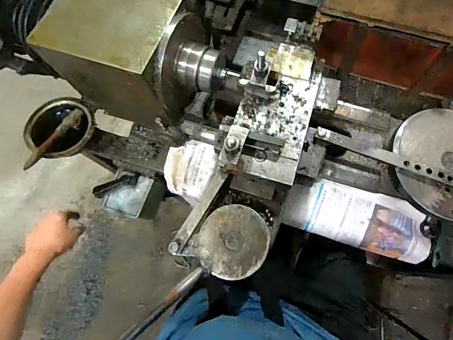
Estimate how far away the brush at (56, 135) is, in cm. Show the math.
Edges: (23, 168), (82, 111)
Real size across the line of sight ≈ 16.6 cm
Apparent size = √((82 − 23)² + (168 − 111)²) = 82 px
Focal length ≈ 310 px
Distance from the camera = focal length × real size / apparent size = 310 × 16.6 / 82 = 62.8 cm
